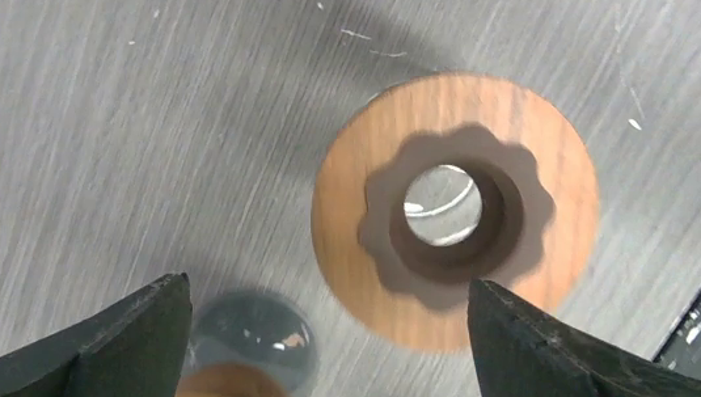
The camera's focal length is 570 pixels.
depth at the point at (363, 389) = 37.7 centimetres
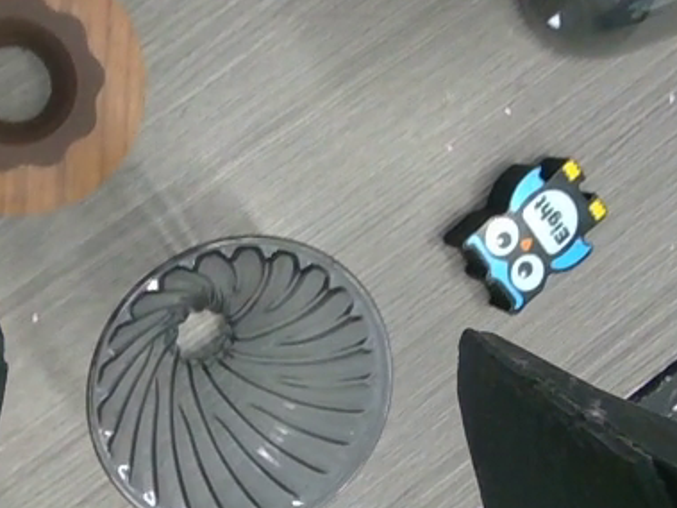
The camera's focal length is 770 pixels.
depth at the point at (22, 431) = 32.3 centimetres
